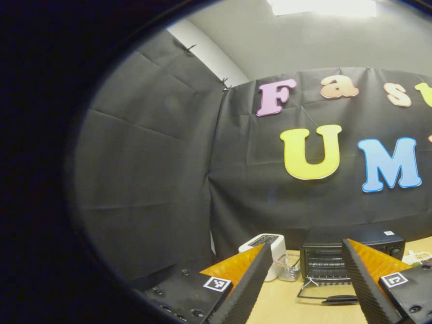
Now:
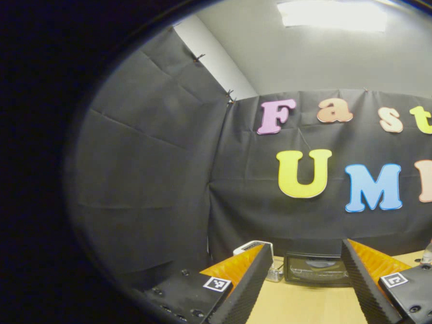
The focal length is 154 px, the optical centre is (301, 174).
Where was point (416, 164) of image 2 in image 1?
[430, 138]
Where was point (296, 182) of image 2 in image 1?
[305, 163]
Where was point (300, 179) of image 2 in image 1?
[309, 159]
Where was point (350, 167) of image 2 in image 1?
[363, 142]
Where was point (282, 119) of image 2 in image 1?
[283, 99]
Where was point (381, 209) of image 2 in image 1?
[401, 186]
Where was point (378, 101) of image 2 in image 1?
[382, 77]
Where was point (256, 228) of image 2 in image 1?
[264, 219]
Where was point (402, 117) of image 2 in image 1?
[408, 93]
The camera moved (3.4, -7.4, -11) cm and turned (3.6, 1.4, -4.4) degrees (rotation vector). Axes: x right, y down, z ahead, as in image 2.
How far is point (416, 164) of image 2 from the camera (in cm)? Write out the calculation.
Same point in image 1: (430, 138)
Lens distortion: too large to triangulate
Depth ≈ 85.3 cm
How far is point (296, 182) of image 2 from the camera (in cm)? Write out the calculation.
Same point in image 1: (305, 163)
Lens distortion: small
With the camera's turn undone = (305, 163) rotated by (-3.6, -1.4, 4.4) degrees = (302, 173)
Parallax in y = 173 - 182 = -9 px, too small to triangulate
Depth ≈ 94.1 cm
